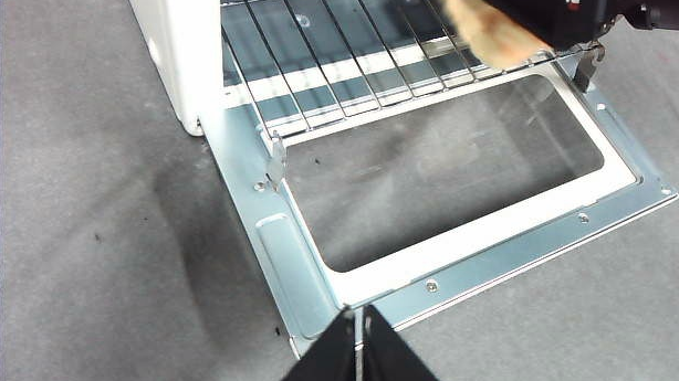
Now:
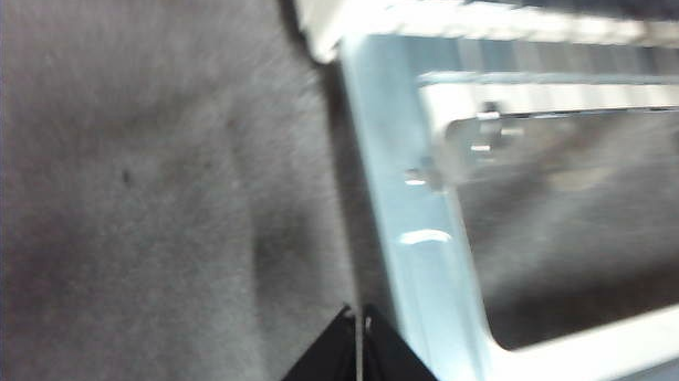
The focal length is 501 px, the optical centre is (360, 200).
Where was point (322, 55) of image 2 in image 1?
[195, 131]
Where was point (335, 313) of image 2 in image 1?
[245, 285]
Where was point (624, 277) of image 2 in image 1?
[461, 217]
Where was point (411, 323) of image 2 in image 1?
[269, 269]
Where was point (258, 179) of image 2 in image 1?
[179, 218]
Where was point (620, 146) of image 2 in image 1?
[446, 129]
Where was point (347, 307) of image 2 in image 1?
[252, 280]
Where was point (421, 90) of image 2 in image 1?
[260, 134]
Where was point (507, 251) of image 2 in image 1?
[364, 220]
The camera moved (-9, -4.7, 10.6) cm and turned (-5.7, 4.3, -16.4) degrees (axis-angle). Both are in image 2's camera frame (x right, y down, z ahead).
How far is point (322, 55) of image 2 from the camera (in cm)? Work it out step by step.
Match in image 1: (195, 131)
Lens distortion: small
With the camera's turn undone = (195, 131) rotated by (5.7, -4.3, 16.4) degrees = (183, 25)
Disparity in x = 183 - 322 = -139 px
Pixels from centre = 183 - 360 = -177 px
Depth = (focal length × move right - pixels from centre × move ahead) / disparity = (501 × (-9) - (-177) × 10.6) / (-139) = (-4509 - (-1876.2)) / (-139) = -2632.8 / (-139) = 18.9 cm
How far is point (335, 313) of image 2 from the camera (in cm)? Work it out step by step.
Match in image 1: (245, 285)
Lens distortion: small
With the camera's turn undone = (245, 285) rotated by (5.7, -4.3, 16.4) degrees = (194, 195)
Disparity in x = 194 - 335 = -141 px
Pixels from centre = 194 - 360 = -166 px
Depth = (focal length × move right - pixels from centre × move ahead) / disparity = (501 × (-9) - (-166) × 10.6) / (-141) = (-4509 - (-1759.6)) / (-141) = -2749.4 / (-141) = 19.5 cm
